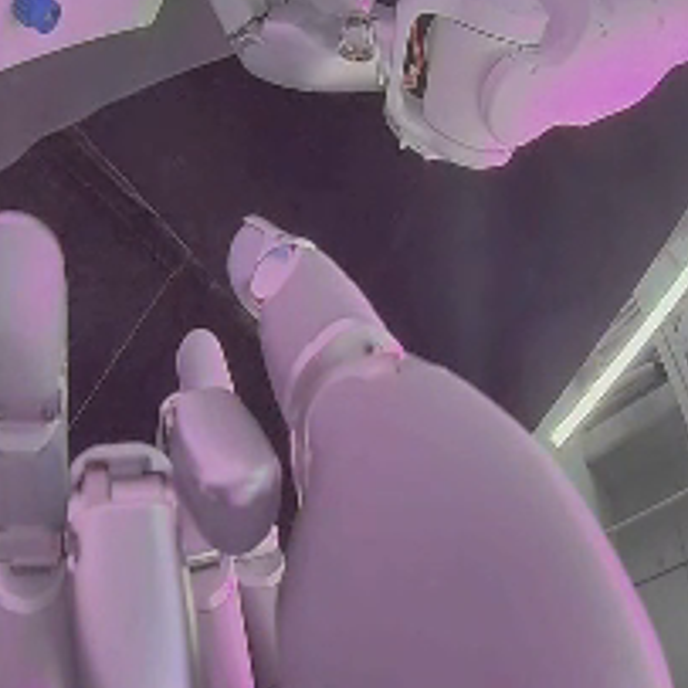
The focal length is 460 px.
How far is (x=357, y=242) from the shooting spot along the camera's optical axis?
43.13 inches

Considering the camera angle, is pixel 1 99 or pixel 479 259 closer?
pixel 1 99

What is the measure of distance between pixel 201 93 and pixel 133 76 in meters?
0.57

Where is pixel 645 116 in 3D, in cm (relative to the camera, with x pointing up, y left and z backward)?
(52.7, -82.4, -106.6)

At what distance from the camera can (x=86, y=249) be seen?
75.8 centimetres

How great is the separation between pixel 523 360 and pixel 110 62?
1.20 m

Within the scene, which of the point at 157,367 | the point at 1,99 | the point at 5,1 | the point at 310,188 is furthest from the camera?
the point at 310,188

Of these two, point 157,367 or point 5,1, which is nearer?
point 5,1

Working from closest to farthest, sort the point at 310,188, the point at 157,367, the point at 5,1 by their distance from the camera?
the point at 5,1 < the point at 157,367 < the point at 310,188

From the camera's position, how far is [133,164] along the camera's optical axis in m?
0.86

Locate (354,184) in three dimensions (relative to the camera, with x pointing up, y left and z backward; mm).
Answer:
(298, -24, -1047)

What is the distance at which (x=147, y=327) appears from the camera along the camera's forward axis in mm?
793

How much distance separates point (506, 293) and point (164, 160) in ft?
2.90

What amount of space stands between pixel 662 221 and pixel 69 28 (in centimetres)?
147.5

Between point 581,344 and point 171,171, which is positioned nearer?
point 171,171

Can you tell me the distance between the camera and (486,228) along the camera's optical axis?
1124 mm

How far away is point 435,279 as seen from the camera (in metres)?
1.15

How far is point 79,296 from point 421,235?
2.530 feet

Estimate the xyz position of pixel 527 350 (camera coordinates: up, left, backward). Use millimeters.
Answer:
(-7, -526, -1258)

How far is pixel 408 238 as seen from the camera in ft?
3.65

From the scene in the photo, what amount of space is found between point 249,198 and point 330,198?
0.608 ft

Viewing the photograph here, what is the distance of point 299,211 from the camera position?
1046mm

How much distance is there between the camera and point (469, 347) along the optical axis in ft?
4.04
